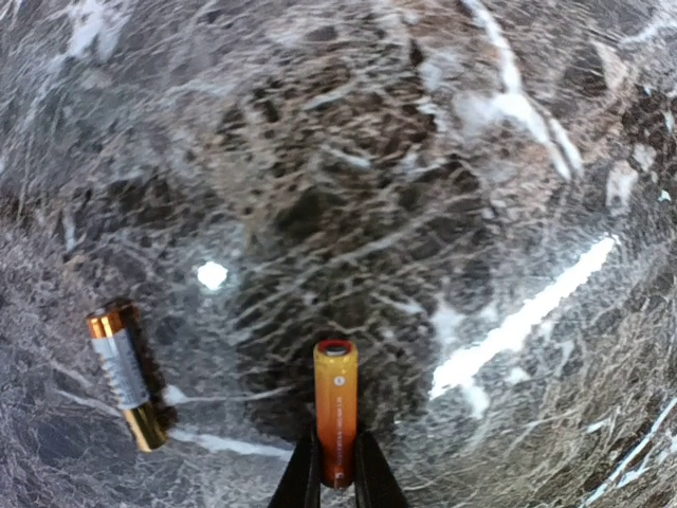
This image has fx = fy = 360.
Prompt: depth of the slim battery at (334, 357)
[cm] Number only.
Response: 8.2

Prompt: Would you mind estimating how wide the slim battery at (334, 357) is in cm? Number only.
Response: 1.0

